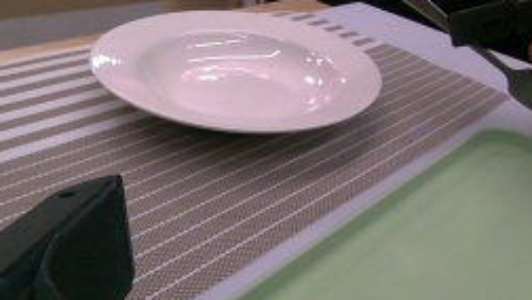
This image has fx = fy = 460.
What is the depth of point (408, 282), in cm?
23.2
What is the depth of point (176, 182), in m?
0.274
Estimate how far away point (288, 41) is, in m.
0.413
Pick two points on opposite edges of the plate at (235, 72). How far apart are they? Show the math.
Real size ≈ 20.6 cm
Opposite edges: (93, 71), (378, 71)
Apparent size = 378 − 93 = 285 px
